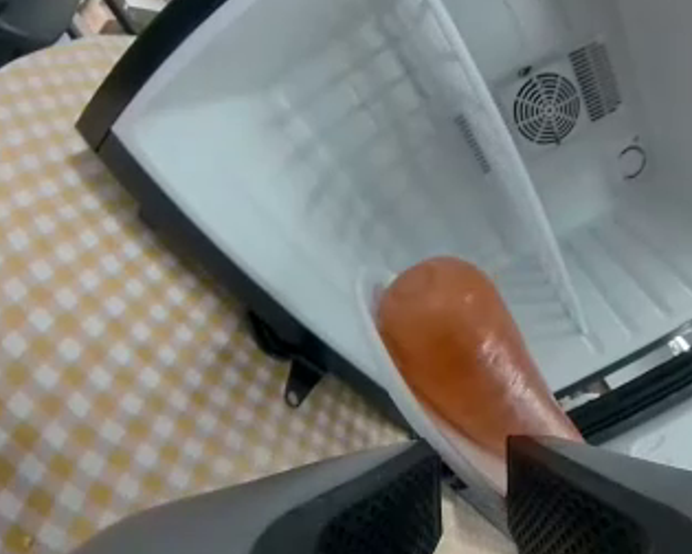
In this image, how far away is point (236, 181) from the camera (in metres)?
0.237

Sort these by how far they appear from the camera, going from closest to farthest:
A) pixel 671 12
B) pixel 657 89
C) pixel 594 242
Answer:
pixel 671 12 → pixel 657 89 → pixel 594 242

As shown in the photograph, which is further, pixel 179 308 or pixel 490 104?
pixel 179 308

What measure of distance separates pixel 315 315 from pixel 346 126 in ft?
0.721

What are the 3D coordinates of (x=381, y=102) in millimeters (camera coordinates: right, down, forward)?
(29, -185, 333)

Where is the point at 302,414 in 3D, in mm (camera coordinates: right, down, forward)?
(-38, 107, 263)

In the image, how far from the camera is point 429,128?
342 millimetres

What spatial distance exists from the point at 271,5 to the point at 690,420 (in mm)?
468

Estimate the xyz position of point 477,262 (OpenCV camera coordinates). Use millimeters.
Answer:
(178, -20, 431)

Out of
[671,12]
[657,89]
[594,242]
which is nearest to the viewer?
[671,12]

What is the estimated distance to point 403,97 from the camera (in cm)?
32.7

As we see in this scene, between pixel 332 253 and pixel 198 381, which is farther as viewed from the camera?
pixel 332 253

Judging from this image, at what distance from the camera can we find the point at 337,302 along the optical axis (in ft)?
0.890

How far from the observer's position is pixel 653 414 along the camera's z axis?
20.2 centimetres

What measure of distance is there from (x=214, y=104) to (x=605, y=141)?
0.414 m

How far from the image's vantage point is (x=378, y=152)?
1.202 ft

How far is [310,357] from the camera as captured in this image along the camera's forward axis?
0.856ft

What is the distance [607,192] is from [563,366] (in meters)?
0.254

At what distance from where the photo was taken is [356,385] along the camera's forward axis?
28.1cm

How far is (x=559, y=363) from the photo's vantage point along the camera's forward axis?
277 millimetres

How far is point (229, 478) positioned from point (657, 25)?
51.5cm

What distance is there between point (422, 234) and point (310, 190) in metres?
0.163

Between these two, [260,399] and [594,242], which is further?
[594,242]
